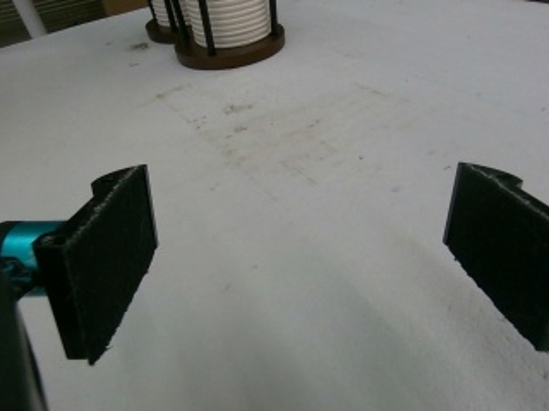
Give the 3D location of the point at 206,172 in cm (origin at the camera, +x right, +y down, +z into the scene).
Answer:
(-3.9, -1.9, 21.4)

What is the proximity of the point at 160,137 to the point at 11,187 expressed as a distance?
95 millimetres

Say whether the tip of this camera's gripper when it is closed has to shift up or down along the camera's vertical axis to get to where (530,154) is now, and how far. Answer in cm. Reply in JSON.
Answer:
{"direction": "up", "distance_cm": 3.3}

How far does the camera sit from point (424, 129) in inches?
8.74

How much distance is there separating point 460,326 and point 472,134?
127 millimetres

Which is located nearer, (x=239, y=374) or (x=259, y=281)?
(x=239, y=374)

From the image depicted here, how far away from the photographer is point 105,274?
0.259 feet

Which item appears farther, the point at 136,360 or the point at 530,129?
the point at 530,129

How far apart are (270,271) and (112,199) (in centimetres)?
8.5

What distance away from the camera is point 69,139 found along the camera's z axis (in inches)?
10.40

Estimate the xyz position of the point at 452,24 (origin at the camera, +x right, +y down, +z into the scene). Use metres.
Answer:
(0.166, -0.169, 0.347)

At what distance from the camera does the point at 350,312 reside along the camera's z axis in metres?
0.137

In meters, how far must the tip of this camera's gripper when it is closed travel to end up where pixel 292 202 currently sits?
0.074

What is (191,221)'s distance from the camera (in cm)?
18.4

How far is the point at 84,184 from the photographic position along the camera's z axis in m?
0.220

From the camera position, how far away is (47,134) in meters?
0.275

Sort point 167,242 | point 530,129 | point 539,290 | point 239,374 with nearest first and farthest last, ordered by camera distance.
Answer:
point 539,290 < point 239,374 < point 167,242 < point 530,129

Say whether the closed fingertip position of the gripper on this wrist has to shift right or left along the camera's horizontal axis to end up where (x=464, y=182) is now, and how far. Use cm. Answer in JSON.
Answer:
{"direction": "right", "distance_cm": 4.2}

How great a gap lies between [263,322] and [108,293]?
0.231 ft

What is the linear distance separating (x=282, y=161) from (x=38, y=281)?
15.6 centimetres

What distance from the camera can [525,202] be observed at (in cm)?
7.7

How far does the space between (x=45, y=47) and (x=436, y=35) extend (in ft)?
1.473

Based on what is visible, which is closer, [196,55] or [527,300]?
[527,300]

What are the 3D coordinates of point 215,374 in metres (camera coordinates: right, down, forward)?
(-0.020, 0.057, 0.125)

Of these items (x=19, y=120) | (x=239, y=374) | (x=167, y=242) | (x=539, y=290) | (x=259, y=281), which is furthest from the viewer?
(x=19, y=120)

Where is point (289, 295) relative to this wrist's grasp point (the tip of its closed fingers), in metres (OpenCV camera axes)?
(-0.002, 0.029, 0.033)

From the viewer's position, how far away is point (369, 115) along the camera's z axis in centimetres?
24.1
